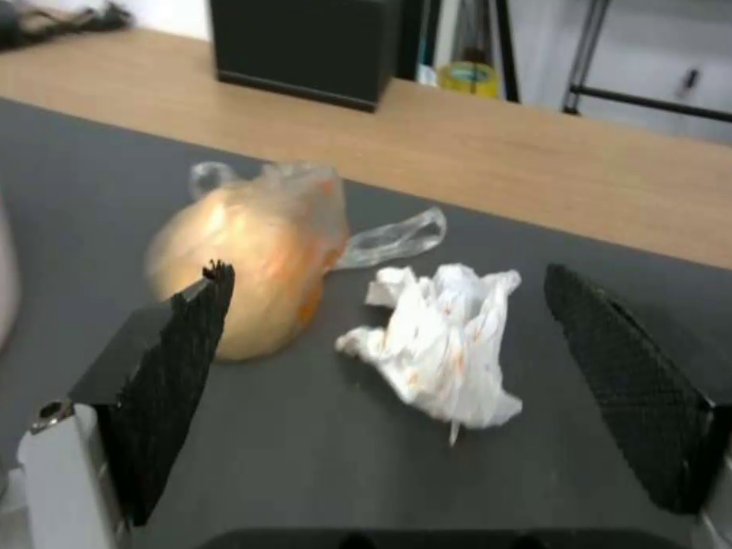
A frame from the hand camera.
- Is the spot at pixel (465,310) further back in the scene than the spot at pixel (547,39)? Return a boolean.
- false
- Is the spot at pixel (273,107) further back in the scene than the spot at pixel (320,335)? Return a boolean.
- true
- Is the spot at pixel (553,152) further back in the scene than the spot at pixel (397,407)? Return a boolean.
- true
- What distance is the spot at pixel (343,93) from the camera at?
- 43.1 cm
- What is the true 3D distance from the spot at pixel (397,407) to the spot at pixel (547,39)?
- 269.0 cm
